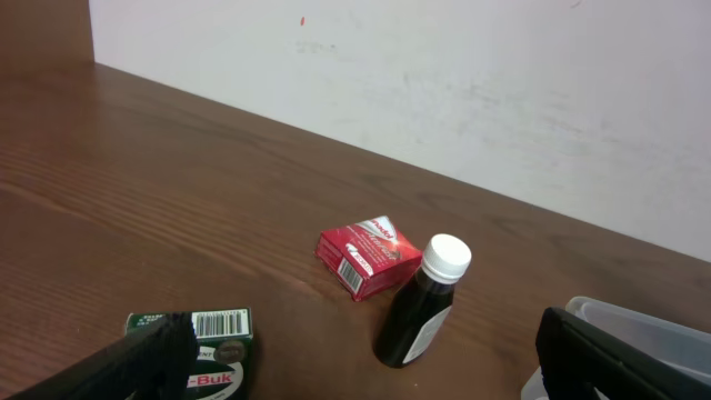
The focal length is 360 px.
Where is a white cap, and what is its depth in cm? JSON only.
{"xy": [448, 255], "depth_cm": 24.3}
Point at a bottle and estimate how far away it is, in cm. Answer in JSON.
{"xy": [420, 306], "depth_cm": 25.6}
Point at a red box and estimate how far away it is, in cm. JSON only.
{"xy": [367, 251], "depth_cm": 33.6}
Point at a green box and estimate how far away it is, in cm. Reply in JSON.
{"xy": [218, 379], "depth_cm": 21.6}
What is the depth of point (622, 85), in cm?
51.6
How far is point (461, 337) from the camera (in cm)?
33.1
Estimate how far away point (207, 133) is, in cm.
53.9
